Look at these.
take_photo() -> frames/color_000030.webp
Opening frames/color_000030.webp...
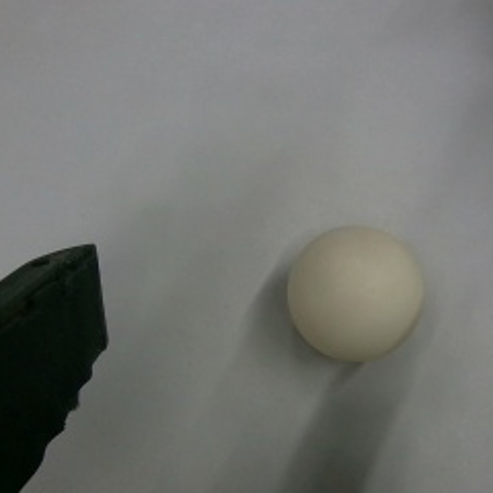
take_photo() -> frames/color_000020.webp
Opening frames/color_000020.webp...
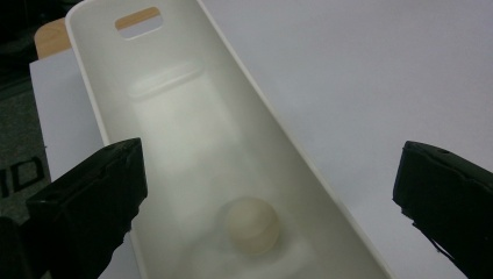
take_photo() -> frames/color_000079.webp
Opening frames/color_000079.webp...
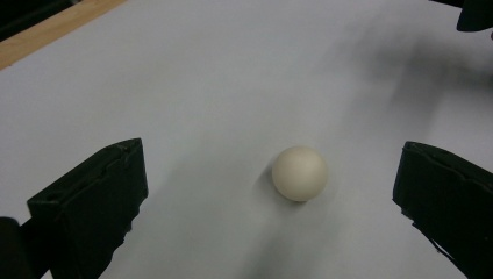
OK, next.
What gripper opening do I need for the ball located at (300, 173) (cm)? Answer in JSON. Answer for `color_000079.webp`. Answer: {"answer_cm": 3.9}
